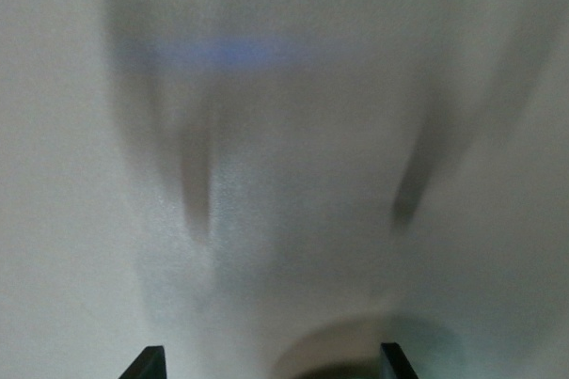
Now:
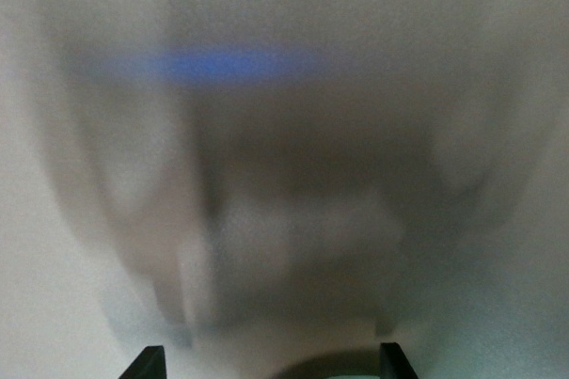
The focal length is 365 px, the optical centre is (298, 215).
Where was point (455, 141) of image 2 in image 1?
[447, 224]
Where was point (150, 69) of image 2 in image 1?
[262, 172]
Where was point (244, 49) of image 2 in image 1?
[323, 166]
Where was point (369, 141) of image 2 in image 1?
[391, 221]
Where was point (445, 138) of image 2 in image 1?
[440, 222]
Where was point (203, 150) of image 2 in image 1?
[283, 220]
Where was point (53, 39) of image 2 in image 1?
[206, 153]
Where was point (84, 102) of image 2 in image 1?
[213, 188]
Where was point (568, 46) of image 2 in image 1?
[519, 176]
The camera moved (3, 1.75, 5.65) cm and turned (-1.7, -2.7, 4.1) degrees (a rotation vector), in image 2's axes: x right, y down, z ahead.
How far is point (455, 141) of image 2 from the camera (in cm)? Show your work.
Match in image 1: (447, 224)
Lens distortion: small
With the camera's turn undone = (447, 224) rotated by (1.7, 2.7, -4.1) degrees = (467, 202)
Shift in y = 202 - 141 = 61 px
Pixels from centre = 202 - 215 = -13 px
Depth = (focal length * move down - pixels from centre * move ahead) / shift = (365 * 1.75 - (-13) * 5.65) / 61 = (638.75 - (-73.45)) / 61 = 712.2 / 61 = 11.7 cm
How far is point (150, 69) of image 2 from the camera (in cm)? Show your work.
Match in image 1: (262, 172)
Lens distortion: small
With the camera's turn undone = (262, 172) rotated by (1.7, 2.7, -4.1) degrees = (276, 163)
Shift in x = 276 - 150 = 126 px
Pixels from centre = 276 - 298 = -22 px
Depth = (focal length * move right - pixels from centre * move ahead) / shift = (365 * 3 - (-22) * 5.65) / 126 = (1095 - (-124.3)) / 126 = 1219.3 / 126 = 9.7 cm
